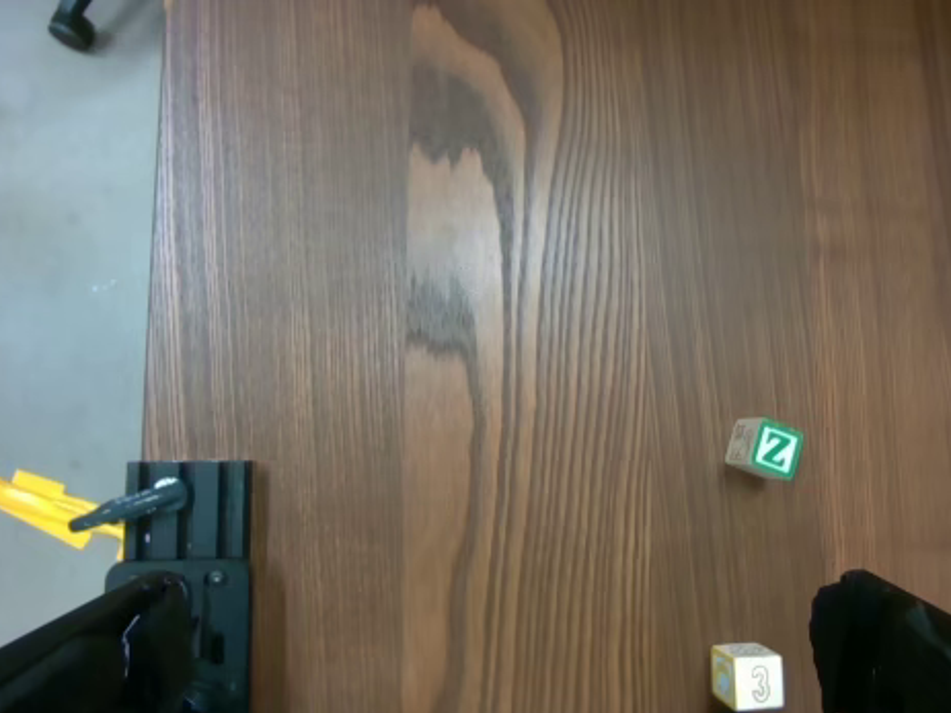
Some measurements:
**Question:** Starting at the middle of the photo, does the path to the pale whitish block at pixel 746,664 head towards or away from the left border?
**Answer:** away from

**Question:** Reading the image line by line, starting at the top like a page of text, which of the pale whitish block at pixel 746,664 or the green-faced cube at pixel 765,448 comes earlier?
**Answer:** the green-faced cube

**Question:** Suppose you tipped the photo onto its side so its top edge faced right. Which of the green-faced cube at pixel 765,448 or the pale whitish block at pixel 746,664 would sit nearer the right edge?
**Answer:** the green-faced cube

